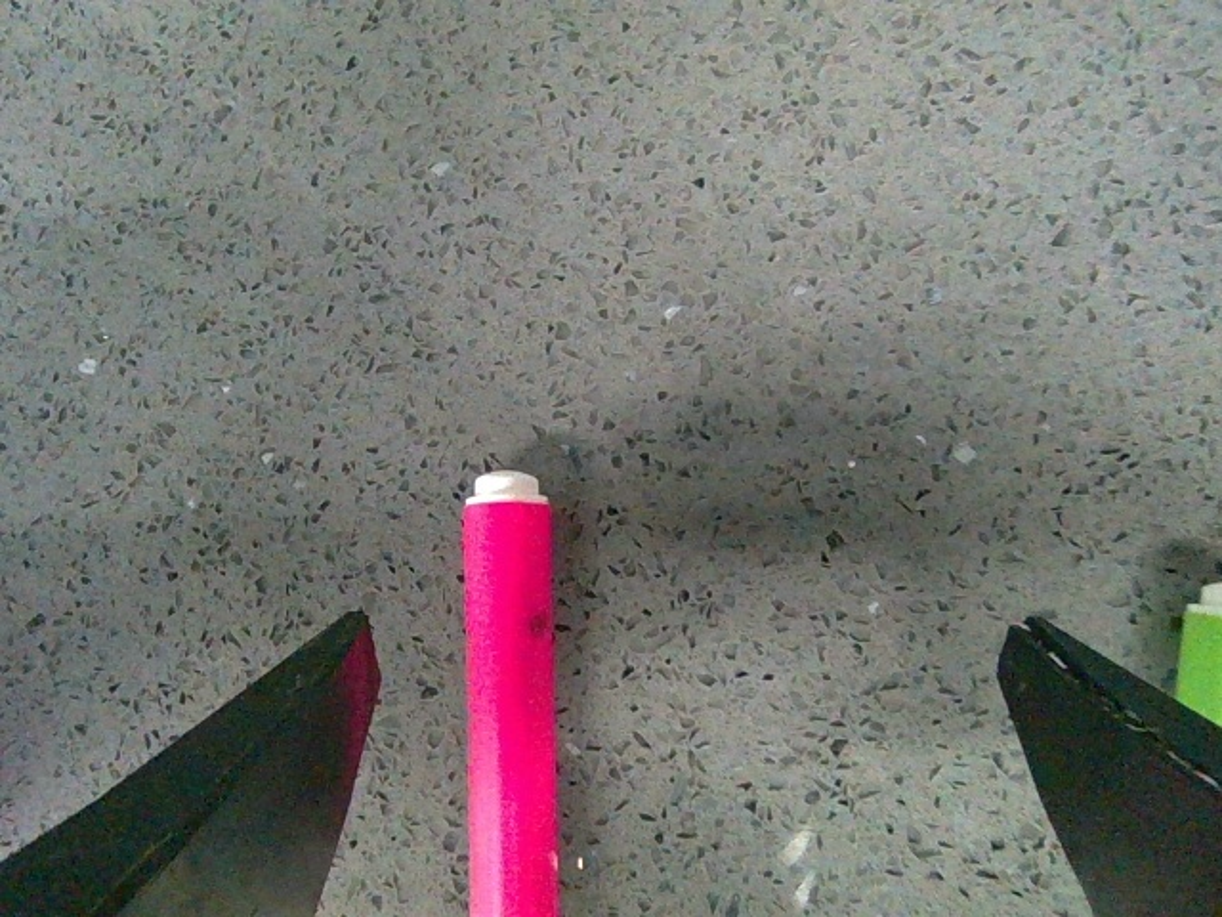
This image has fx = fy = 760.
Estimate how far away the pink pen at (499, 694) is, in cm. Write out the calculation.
Actual size ≈ 1.4 cm
Opposite edges: (468, 695), (552, 693)
Apparent size = √((552 - 468)² + (695 - 693)²) = 84 px
Distance = focal length × actual size / apparent size = 760 × 1.4 / 84 = 12.7 cm
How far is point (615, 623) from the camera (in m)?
0.14
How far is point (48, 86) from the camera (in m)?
0.18
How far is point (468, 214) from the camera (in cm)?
15.8
